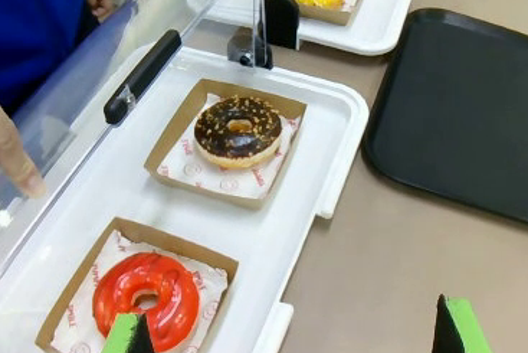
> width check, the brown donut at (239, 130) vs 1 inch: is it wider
yes
